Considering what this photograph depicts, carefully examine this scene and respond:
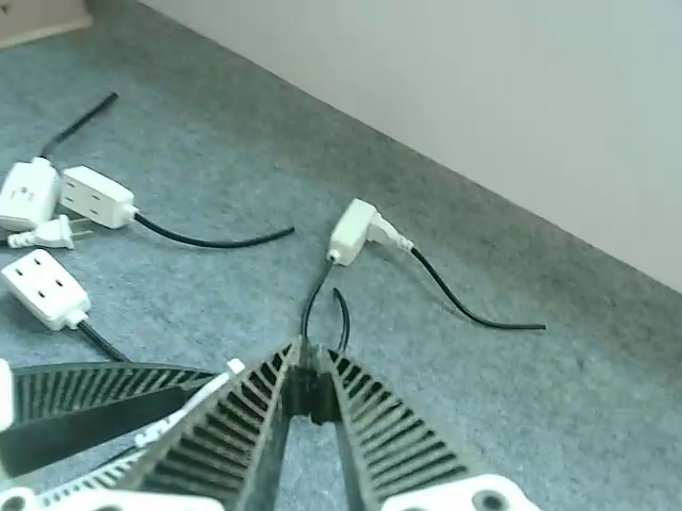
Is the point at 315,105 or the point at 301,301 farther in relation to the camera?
the point at 315,105

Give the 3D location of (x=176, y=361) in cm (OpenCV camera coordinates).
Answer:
(-11.4, 6.7, 30.8)

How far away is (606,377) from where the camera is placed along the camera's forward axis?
358mm

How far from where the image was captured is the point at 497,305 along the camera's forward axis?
0.384 meters

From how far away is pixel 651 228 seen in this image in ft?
1.383

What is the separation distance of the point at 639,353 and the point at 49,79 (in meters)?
0.562

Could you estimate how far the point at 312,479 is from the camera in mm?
280

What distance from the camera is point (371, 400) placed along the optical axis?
3.99 inches

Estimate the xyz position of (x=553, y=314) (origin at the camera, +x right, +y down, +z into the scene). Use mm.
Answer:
(159, 47, 386)

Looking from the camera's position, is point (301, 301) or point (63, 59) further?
point (63, 59)

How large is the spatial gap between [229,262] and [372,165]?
174 millimetres

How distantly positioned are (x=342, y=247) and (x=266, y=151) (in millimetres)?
133

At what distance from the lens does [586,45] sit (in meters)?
0.366

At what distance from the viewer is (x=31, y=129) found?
15.82 inches

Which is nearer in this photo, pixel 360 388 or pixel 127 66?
pixel 360 388

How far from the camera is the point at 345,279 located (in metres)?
0.373

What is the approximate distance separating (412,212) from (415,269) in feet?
0.207
